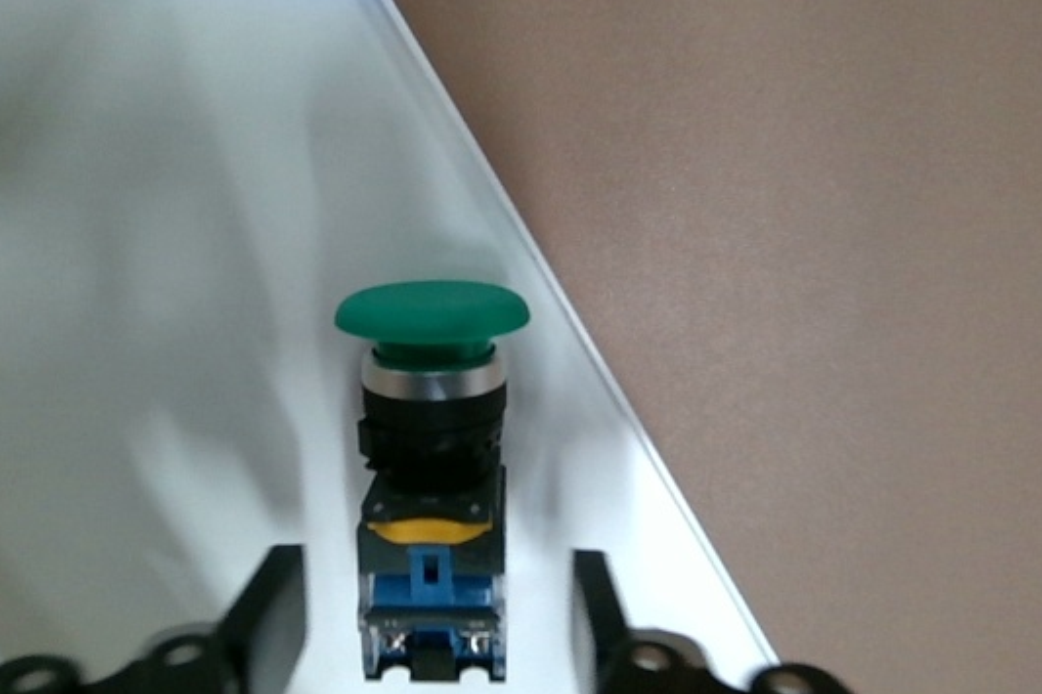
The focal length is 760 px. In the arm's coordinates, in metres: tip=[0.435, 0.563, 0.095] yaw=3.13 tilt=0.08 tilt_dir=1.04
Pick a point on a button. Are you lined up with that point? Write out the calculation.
Button: pixel (431, 468)
Spot straight below the gripper: (441, 589)
Error right in the image ≈ -0.002 m
Error up in the image ≈ 0.026 m
Image right, in the arm's axes = (cos(yaw), sin(yaw)) = (cos(3.13), sin(3.13)) = (-1.000, 0.012)
Image up, in the arm's axes = (-sin(yaw), cos(yaw)) = (-0.012, -1.000)
Move = error right × image right + error up × image up = -0.002 × (-1.000, 0.012) + 0.026 × (-0.012, -1.000) = (0.002, -0.026) m
Goal = tip + move = (0.435, 0.563) + (0.002, -0.026) = (0.437, 0.537) m
Distance to move = √(0.002² + (-0.026)²) = 0.026 m
Lined up (within 0.02 m)? 0.026 ≥ 0.02, so no
